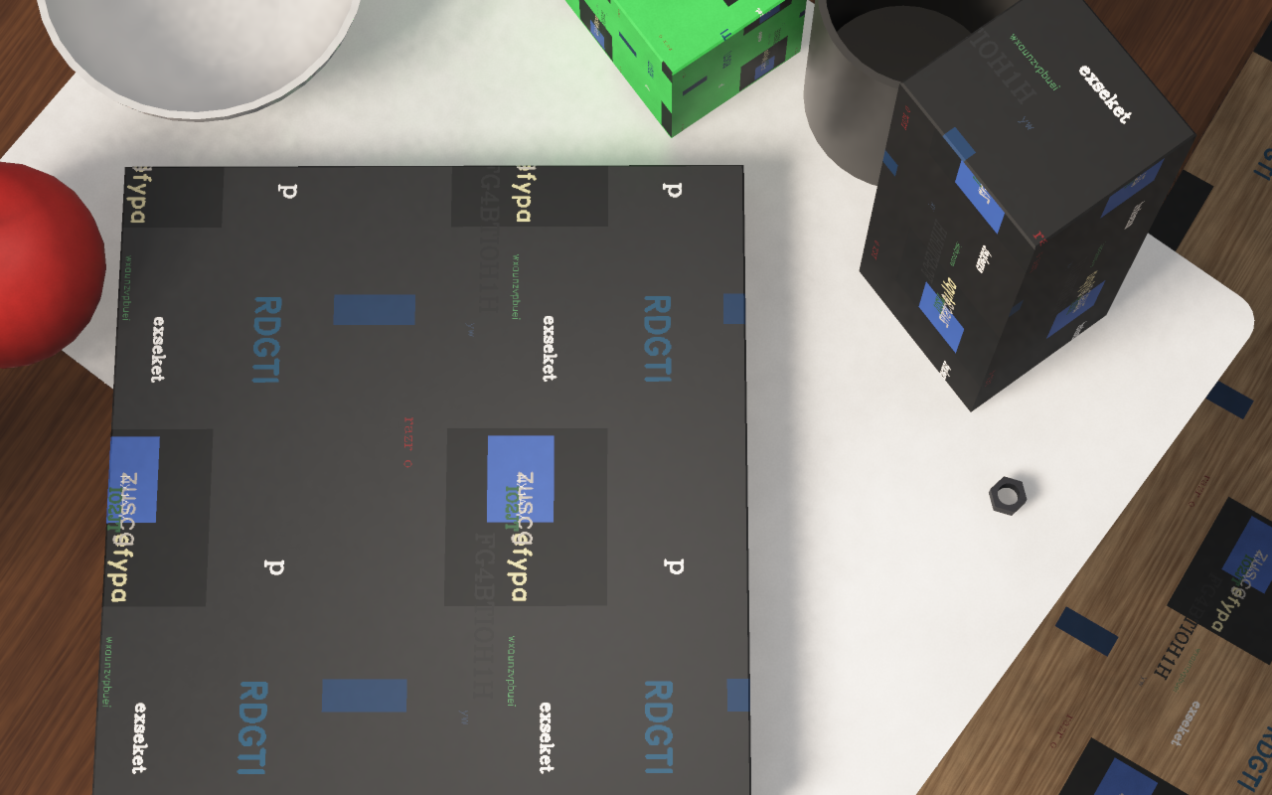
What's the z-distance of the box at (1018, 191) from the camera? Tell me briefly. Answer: Approximately 36.9 inches.
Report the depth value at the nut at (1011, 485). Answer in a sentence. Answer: That's 43.7 inches.
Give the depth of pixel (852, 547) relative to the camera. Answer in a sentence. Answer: That's 43.6 inches.
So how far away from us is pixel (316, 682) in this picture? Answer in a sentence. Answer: It's about 42.1 inches away.
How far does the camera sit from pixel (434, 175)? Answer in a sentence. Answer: Its depth is about 44.3 inches.
